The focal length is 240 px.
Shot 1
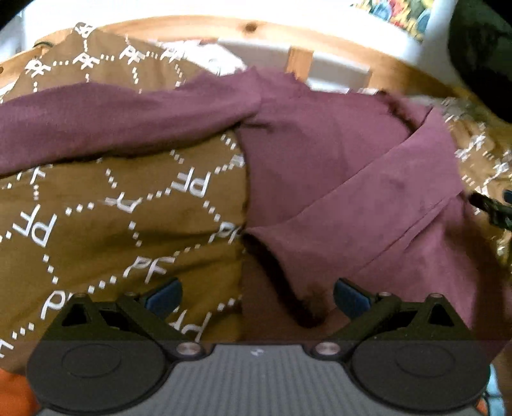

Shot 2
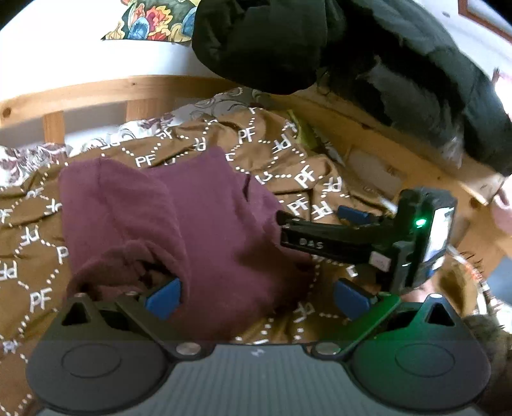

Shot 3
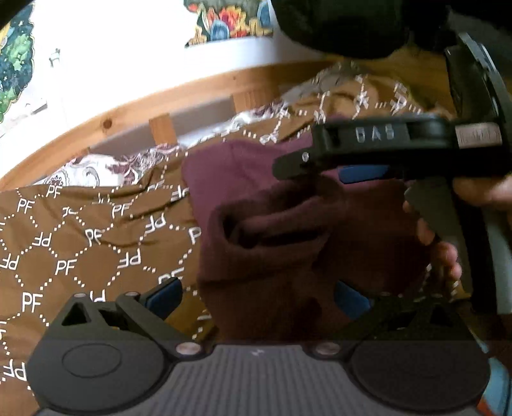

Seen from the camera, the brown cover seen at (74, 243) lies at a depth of 279 mm.
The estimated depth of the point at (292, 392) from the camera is 40 mm.
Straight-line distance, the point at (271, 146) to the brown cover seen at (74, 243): 348 mm.
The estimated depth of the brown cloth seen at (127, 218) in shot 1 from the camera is 168 mm.
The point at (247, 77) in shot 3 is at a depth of 504 mm.
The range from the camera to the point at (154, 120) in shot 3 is 468 mm.
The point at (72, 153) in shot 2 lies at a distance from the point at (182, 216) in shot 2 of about 305 mm.
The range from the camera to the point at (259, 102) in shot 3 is 551 mm.
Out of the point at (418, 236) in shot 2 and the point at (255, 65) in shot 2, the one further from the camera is the point at (255, 65) in shot 2.
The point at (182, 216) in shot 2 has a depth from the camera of 302 mm.
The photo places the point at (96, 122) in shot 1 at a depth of 193 mm.
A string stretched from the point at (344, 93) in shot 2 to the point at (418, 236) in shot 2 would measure 441 mm.
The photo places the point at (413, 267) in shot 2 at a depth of 148 mm.
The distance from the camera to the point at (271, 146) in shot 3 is 360 mm.
